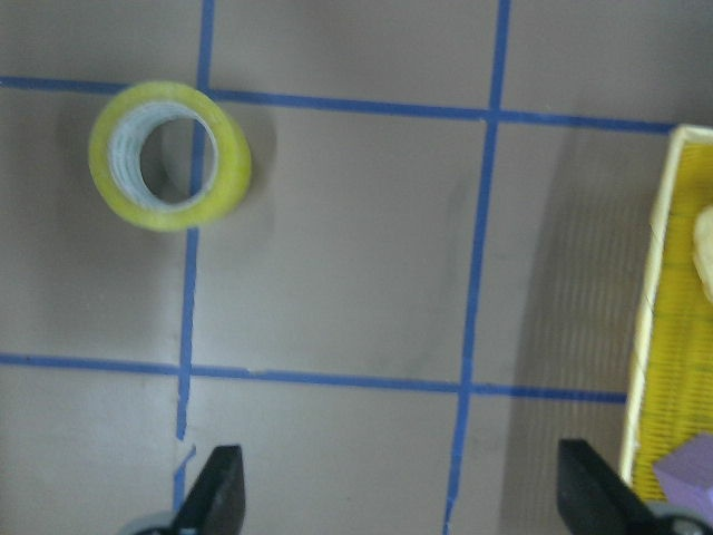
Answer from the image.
[INFO] the tape at 149,105 distance (gripper tips) (centimeters): 33
